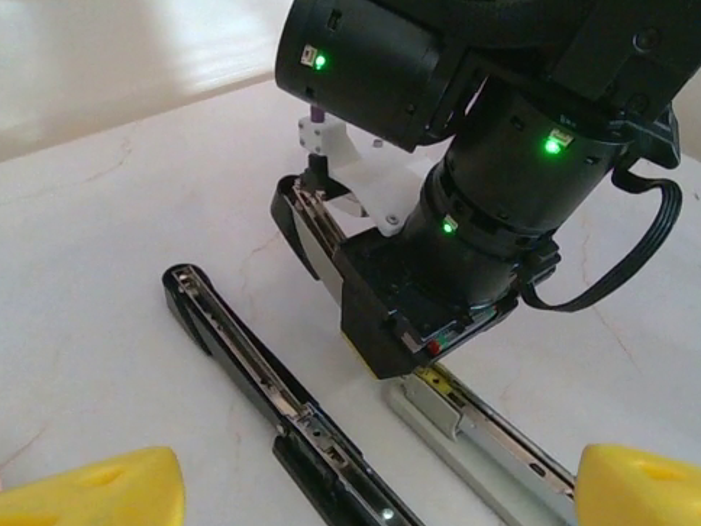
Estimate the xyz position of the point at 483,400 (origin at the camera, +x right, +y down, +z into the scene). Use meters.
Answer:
(0.076, 0.078, 0.322)

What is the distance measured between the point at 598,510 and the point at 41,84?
1.829 feet

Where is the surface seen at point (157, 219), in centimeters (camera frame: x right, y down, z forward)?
(-15.4, -3.5, 45.9)

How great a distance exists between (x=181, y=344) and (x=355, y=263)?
0.17 meters

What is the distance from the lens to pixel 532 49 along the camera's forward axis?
182 mm

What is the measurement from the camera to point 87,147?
527mm

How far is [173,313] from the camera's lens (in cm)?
38.4

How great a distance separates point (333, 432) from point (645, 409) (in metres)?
0.20

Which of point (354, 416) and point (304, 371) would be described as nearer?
point (354, 416)

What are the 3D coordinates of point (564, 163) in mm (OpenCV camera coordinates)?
(73, -34, 191)

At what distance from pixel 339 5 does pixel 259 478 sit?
0.781 ft

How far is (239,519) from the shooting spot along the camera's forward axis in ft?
0.95

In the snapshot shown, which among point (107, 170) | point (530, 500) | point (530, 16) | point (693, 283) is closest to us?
point (530, 16)

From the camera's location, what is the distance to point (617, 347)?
1.288 ft

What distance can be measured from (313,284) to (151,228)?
0.459 feet

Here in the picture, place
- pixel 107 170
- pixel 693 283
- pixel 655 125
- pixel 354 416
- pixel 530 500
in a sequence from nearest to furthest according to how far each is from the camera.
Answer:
pixel 655 125, pixel 530 500, pixel 354 416, pixel 693 283, pixel 107 170

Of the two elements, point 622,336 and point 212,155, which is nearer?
point 622,336

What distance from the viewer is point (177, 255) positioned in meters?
0.43

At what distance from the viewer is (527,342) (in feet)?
1.28

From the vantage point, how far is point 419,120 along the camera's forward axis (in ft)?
0.66

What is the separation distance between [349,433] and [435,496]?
0.193 ft

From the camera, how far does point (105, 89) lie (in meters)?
0.55

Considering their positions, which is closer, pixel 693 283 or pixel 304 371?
pixel 304 371
